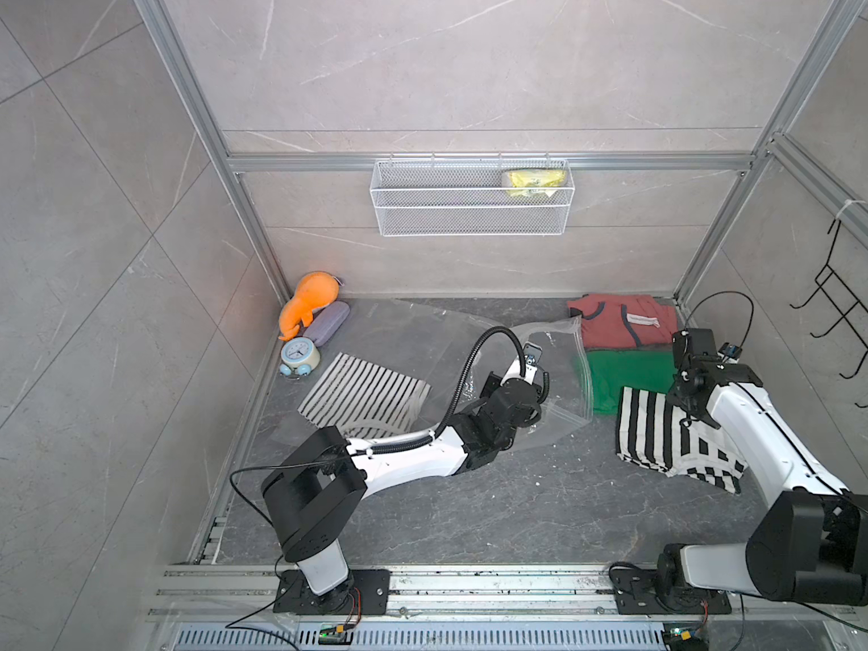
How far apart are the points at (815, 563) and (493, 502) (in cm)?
53.9
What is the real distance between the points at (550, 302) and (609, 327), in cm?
18.3
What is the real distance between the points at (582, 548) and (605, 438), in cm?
24.7
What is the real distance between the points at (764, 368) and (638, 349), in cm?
27.9
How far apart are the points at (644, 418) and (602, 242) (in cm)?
47.1
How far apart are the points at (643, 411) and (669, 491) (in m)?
0.179
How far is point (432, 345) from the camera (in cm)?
112.2
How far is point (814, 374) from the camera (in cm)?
82.7
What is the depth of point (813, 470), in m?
0.448
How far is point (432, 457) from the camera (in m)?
0.549
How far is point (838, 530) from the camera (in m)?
0.451
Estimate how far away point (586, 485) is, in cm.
87.5
